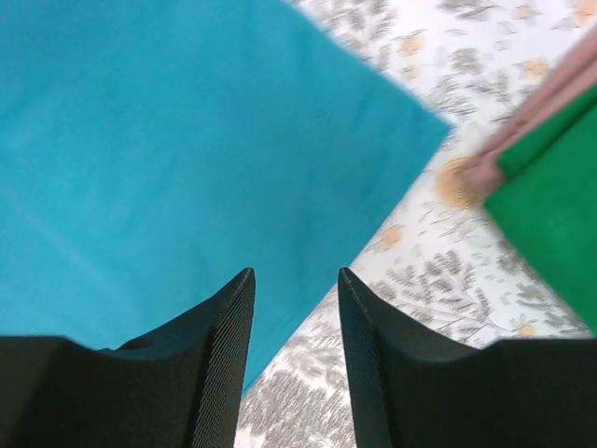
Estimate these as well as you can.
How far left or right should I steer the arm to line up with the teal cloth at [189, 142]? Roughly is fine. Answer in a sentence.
Measured sideways from the fingers, the position of the teal cloth is 9 cm left.
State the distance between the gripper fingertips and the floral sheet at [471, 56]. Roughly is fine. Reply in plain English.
Straight-line range from the fingertips to the floral sheet: 22 cm.
